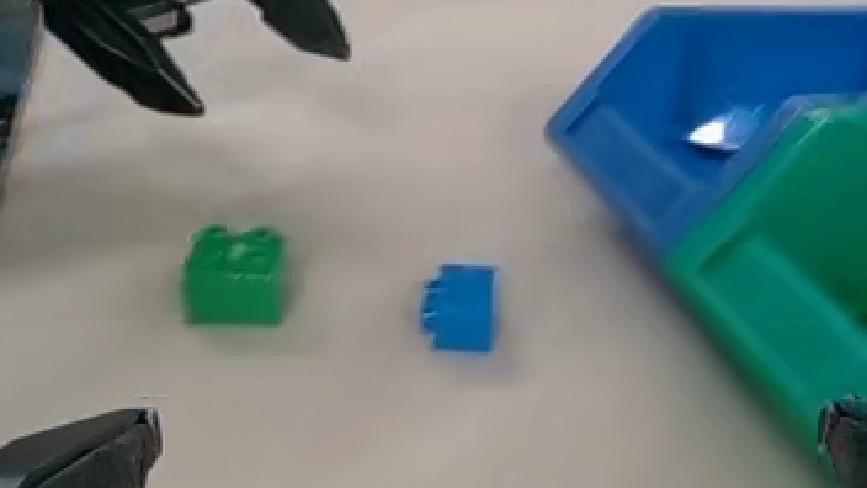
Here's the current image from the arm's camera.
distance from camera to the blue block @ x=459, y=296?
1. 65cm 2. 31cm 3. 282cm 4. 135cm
2.
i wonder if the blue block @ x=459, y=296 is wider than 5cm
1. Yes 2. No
2.
